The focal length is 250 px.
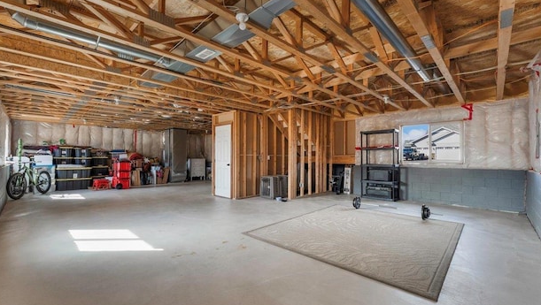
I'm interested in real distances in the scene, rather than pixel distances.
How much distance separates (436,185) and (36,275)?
804 centimetres

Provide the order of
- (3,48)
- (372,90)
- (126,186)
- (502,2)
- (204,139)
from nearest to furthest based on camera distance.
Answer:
1. (502,2)
2. (3,48)
3. (372,90)
4. (126,186)
5. (204,139)

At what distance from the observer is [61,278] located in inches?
97.9

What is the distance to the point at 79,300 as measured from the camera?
211cm

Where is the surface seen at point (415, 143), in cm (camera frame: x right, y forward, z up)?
(417, 713, 25)

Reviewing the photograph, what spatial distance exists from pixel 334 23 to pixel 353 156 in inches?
260

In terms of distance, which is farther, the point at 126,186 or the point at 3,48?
the point at 126,186

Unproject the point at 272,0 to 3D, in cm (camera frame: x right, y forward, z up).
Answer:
(2, 224, 137)

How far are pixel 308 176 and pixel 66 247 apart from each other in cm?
605

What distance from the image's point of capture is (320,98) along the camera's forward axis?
733cm

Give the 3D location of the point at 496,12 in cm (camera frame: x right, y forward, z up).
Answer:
(272, 299, 168)

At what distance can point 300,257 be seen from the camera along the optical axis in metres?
3.02

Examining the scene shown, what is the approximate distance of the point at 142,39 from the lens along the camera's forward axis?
3.01m

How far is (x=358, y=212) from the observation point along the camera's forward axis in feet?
17.8

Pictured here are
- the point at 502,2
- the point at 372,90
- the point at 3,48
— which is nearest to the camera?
the point at 502,2

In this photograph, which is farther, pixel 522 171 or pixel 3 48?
pixel 522 171

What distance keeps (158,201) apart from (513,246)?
734cm

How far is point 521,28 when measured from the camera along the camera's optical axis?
10.8 feet

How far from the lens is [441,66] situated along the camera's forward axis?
3.59 metres

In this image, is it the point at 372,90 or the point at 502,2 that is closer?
the point at 502,2

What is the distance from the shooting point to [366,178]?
25.5ft

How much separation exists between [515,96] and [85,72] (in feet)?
29.5

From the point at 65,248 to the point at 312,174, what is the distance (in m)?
6.60
